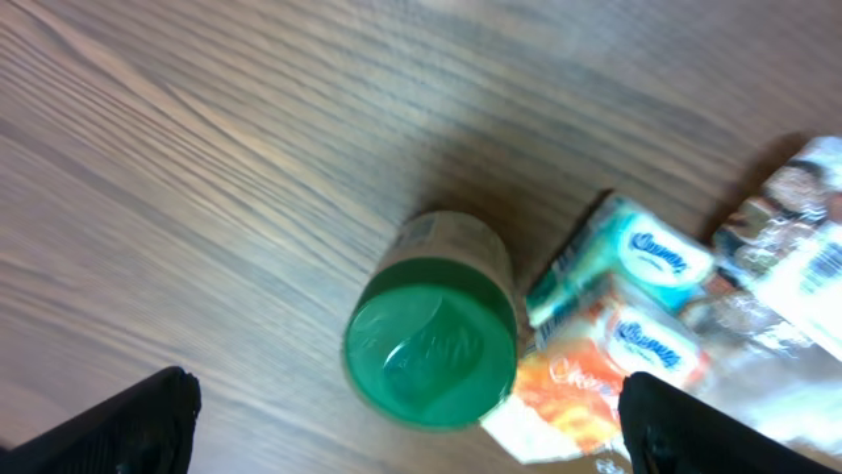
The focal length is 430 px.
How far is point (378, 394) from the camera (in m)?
0.163
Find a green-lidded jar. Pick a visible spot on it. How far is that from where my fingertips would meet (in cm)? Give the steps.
Where the fingertips would meet: pixel (416, 392), depth ≈ 9.5 cm
Green-lidded jar: pixel (430, 333), depth ≈ 15.1 cm
Forward = object depth − fingertip depth = 15.1 − 9.5 = 5.6 cm
Right of the fingertips ≈ 0.5 cm
Down from the fingertips ≈ 0.0 cm
Total distance = √(forward² + right² + down²) = √(5.6² + 0.5² + 0.0²) = 5.6 cm
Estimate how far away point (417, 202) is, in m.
0.223
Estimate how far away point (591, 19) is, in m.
0.180
